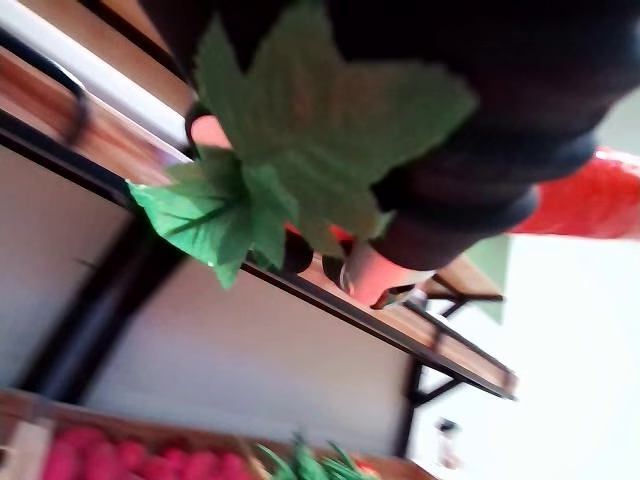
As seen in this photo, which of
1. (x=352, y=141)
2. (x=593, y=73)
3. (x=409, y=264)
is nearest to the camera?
(x=593, y=73)

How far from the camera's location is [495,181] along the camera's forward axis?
66 mm

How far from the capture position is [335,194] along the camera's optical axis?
8.1 cm

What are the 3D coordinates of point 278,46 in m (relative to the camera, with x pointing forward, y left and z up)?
(0.060, 0.010, 0.040)

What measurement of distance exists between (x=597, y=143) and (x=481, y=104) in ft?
0.108

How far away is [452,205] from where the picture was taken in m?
0.075

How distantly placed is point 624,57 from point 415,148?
1.31 inches

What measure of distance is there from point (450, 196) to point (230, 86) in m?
0.059

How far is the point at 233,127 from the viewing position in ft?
0.272

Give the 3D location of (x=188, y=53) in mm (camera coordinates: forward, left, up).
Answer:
(71, 33, 46)

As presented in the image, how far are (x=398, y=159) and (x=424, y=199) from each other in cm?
1.5

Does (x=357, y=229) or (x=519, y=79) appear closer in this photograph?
(x=519, y=79)

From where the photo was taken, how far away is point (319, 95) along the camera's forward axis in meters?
0.063

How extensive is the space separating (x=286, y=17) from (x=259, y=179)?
0.150 feet

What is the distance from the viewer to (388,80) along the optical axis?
0.056 meters

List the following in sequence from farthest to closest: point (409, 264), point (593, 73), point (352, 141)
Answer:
point (409, 264) > point (352, 141) > point (593, 73)

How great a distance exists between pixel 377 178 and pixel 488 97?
0.087ft

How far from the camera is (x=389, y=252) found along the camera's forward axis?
94 mm

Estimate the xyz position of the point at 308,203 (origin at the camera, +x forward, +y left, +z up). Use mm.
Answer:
(90, 6, 14)

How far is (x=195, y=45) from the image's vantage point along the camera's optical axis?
6.9cm

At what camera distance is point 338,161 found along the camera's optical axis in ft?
0.239

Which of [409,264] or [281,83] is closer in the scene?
[281,83]

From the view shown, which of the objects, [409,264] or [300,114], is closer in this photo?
[300,114]
